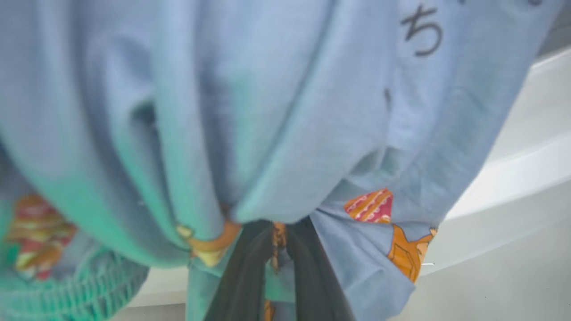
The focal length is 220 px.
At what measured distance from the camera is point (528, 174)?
10.5 centimetres

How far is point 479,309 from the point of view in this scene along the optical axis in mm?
340

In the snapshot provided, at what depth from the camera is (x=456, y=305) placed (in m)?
0.336

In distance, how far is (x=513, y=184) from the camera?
0.109m

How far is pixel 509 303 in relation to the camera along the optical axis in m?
0.354

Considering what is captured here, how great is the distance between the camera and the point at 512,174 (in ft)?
0.353

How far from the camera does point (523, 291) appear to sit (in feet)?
1.227

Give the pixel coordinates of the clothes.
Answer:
(250, 112)

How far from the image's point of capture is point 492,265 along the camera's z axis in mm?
394
